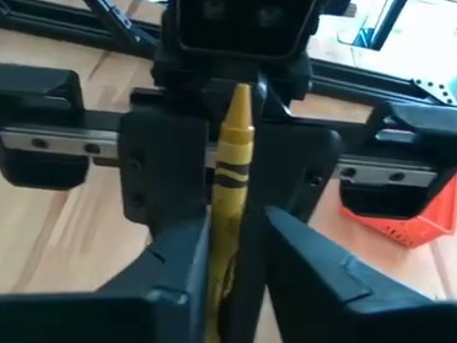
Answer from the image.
Question: Estimate how much forward motion is left before the fingertips draw even with the orange basket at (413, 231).
a: 10 inches
b: 5 inches
Answer: a

Question: How far left or right should I steer the arm to line up with the orange basket?
a: right: 8 inches
b: left: 8 inches
Answer: a

Question: What's the distance between the gripper's fingertips and the outermost yellow crayon at (236, 138) in inches? No need to be exact.
Answer: 1 inch

Question: Need the vertical delta between the gripper's pointing axis and the orange basket in gripper coordinates.
a: up: 7 inches
b: down: 7 inches
Answer: b

